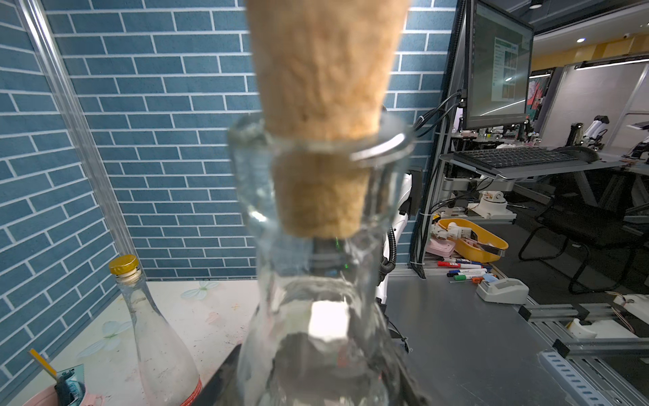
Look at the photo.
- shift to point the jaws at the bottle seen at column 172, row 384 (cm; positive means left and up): +22.9, -29.4
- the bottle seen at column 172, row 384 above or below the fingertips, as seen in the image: below
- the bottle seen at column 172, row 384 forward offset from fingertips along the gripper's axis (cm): 14.7
